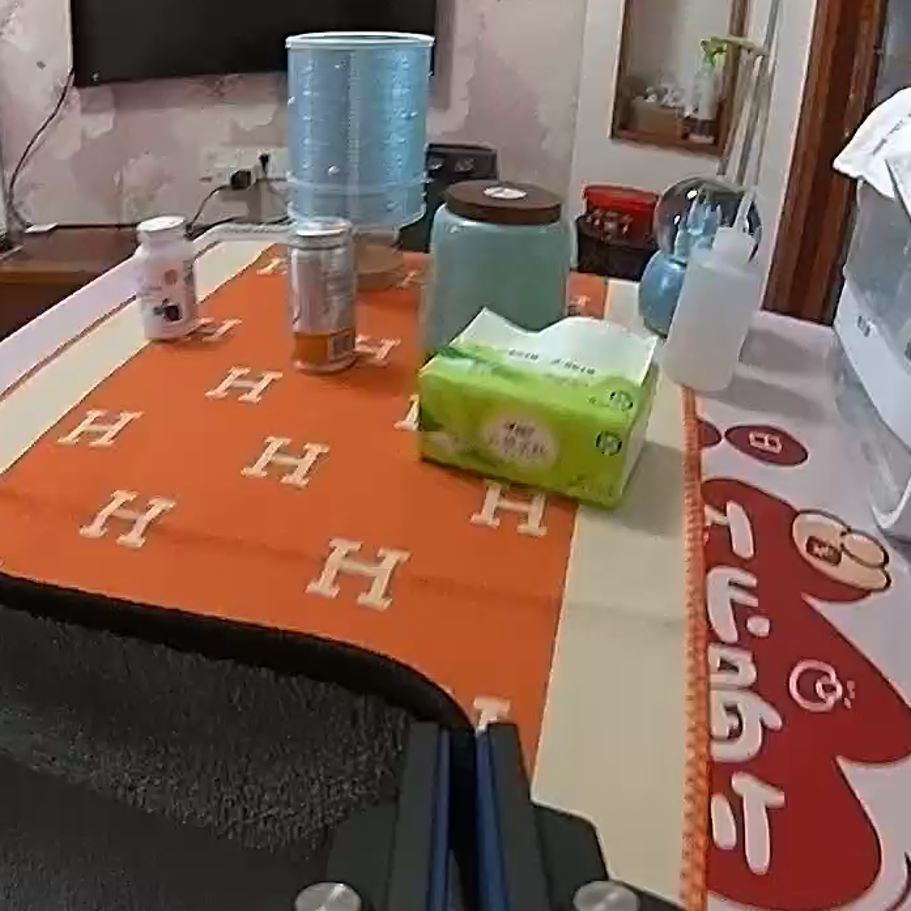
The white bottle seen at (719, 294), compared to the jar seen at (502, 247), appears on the right side in the image.
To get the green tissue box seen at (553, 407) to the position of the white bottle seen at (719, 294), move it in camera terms 15 cm to the right, 11 cm up and 12 cm forward.
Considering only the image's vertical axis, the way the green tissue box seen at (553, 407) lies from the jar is down.
